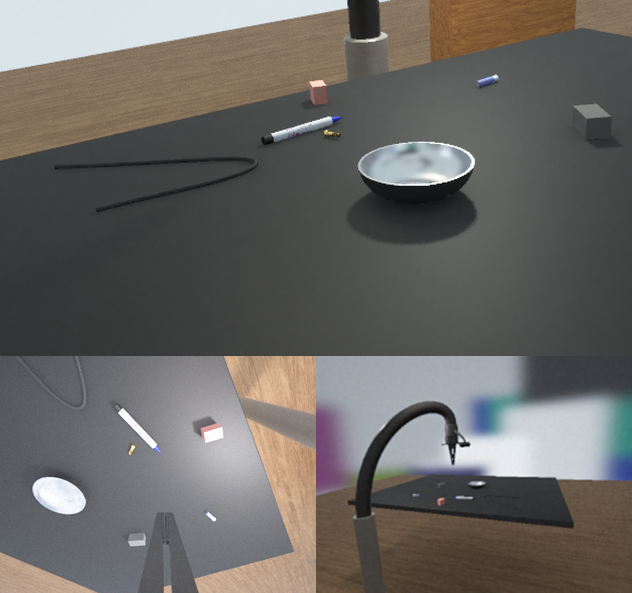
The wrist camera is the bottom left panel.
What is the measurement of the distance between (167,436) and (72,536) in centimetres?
50.5

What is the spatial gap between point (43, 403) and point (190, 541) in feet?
1.913

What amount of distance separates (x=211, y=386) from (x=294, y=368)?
3.340 ft

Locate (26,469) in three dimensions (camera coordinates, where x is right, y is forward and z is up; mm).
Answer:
(-338, 375, 13)

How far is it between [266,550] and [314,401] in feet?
3.411

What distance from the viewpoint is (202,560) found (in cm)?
62.2

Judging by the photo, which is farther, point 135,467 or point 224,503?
point 224,503

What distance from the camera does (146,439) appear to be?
31.3 cm

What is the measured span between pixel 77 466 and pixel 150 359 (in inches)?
11.20

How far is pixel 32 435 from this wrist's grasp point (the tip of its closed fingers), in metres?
0.358

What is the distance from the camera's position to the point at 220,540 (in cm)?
53.8

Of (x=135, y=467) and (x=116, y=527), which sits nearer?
(x=135, y=467)

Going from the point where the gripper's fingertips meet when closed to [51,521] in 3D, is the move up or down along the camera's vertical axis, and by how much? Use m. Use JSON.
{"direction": "down", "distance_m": 0.119}

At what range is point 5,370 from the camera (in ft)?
0.849

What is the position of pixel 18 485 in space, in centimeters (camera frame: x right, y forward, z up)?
(-38.6, 40.5, -3.1)

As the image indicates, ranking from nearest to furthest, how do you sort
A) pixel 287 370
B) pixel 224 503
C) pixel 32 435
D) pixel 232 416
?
pixel 232 416 → pixel 32 435 → pixel 224 503 → pixel 287 370

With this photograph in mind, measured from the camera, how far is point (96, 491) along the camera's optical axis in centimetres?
41.4

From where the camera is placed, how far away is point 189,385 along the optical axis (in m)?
0.269

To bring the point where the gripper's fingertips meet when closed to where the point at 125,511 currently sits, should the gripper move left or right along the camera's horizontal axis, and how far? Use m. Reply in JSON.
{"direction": "left", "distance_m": 0.109}

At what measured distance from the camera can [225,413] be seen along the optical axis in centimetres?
29.5

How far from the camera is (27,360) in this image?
9.86 inches

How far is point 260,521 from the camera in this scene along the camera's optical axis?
0.479 metres

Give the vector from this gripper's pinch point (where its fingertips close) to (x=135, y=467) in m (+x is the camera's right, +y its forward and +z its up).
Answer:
(-0.063, 0.214, 0.060)

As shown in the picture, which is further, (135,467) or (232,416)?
(135,467)

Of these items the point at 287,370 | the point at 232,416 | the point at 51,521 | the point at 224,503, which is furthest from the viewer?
the point at 287,370

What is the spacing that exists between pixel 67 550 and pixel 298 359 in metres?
1.530

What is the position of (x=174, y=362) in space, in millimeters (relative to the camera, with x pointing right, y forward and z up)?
(28, 250, 192)
